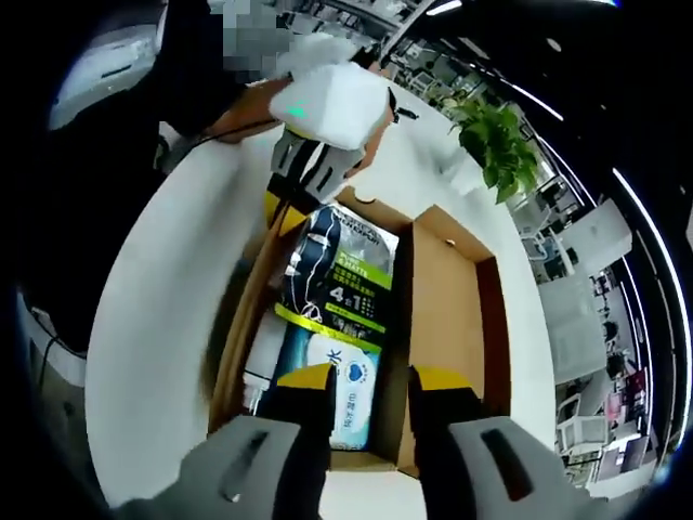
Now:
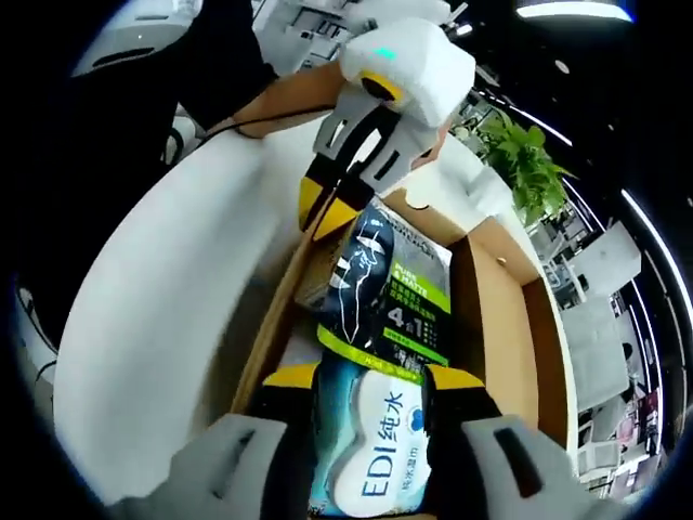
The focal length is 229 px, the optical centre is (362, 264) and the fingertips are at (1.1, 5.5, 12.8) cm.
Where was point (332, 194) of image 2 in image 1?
[287, 203]
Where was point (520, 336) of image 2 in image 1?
[463, 310]
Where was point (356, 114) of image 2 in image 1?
[299, 139]
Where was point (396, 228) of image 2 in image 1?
[344, 221]
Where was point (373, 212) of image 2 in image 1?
[324, 210]
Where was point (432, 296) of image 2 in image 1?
[373, 276]
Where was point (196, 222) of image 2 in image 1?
[190, 222]
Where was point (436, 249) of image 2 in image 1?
[383, 236]
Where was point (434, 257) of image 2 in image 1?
[380, 243]
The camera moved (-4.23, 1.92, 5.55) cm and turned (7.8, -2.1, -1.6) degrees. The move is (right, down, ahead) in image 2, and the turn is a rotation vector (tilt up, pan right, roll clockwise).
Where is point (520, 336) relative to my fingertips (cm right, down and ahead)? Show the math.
Match in image 1: (463, 310)
Lens distortion: too large to triangulate
Depth ≈ 21.3 cm
Right of the camera ≈ 18.6 cm
Down from the camera ≈ 8.5 cm
Offset = (right, down, depth) - fingertips = (18.6, 8.5, 21.3) - (1.1, 5.5, 12.8) = (17.5, 3.0, 8.5) cm
Is that point where the fingertips would close? no
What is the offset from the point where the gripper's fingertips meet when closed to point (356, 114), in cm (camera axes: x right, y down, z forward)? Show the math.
Match in image 1: (299, 139)
Lens distortion: significant, but it mostly cancels in the depth
With the camera's turn undone = (299, 139) rotated by (-7.8, 2.1, 1.6) degrees = (314, 176)
Parallax in y = 176 - 114 = 62 px
Pixels from centre = 176 - 264 = -88 px
Depth = (focal length · move down - pixels from centre · move ahead) / parallax = (229 · 1.92 - (-88) · 5.55) / 62 = (439.68 - (-488.4)) / 62 = 928.08 / 62 = 15.0 cm
Right of the camera ≈ -0.4 cm
Down from the camera ≈ -11.7 cm
Offset = (right, down, depth) - fingertips = (-0.4, -11.7, 15.0) - (1.1, 5.5, 12.8) = (-1.5, -17.2, 2.2) cm
Is that point where the fingertips would close? no
